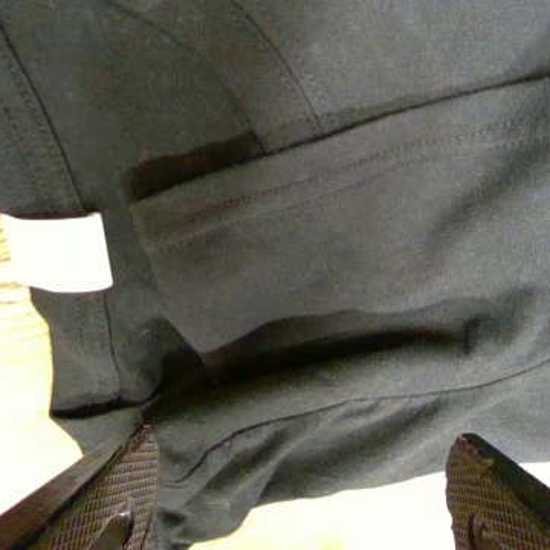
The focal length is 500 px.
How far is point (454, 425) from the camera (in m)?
0.225
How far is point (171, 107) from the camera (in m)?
0.153
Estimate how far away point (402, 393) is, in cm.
21.6
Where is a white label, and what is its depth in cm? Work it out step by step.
Location: (61, 262)
Edges: (11, 253), (107, 253)
Apparent size = 107 - 11 = 96 px
Actual size ~ 3.5 cm
Depth = focal length * actual size / apparent size = 500 * 3.5 / 96 = 18.2 cm
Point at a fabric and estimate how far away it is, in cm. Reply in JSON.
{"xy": [393, 181], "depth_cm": 16.8}
